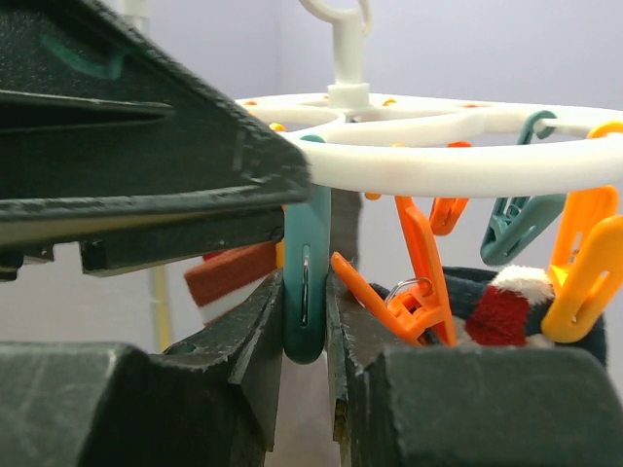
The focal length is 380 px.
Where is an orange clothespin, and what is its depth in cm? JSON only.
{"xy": [421, 308], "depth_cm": 13.0}
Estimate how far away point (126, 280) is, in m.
0.61
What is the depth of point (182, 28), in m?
0.55
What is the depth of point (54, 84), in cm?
8.0
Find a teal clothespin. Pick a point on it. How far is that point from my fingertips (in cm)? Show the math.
Where the fingertips would meet: pixel (305, 279), depth ≈ 14.9 cm
Teal clothespin: pixel (308, 219), depth ≈ 12.3 cm
Forward = object depth − fingertip depth = 12.3 − 14.9 = -2.6 cm
Right of the fingertips ≈ 0.2 cm
Down from the fingertips ≈ -2.2 cm
Total distance = √(forward² + right² + down²) = √((-2.6)² + 0.2² + (-2.2)²) = 3.4 cm
